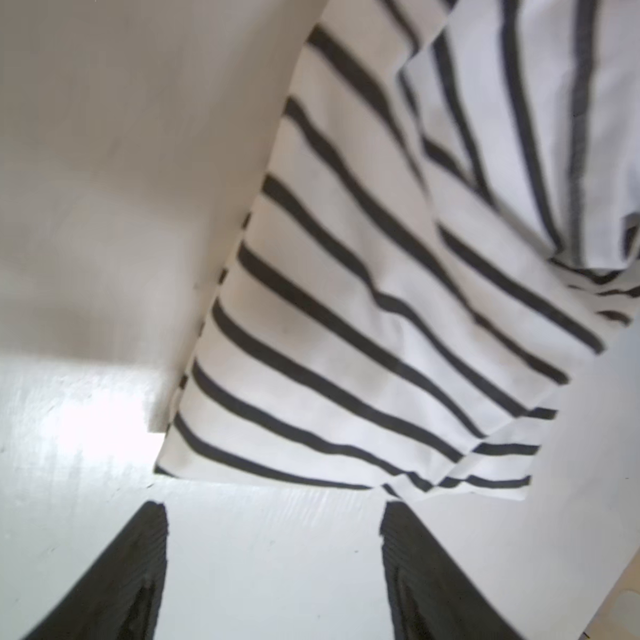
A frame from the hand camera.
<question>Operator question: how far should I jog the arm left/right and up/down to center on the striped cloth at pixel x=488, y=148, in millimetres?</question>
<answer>right by 76, up by 82</answer>
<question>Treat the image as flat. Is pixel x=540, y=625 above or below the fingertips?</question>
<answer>below</answer>
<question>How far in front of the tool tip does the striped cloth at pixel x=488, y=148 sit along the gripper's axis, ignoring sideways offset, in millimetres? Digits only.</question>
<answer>74</answer>
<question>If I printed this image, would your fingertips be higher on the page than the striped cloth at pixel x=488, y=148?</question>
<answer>no</answer>
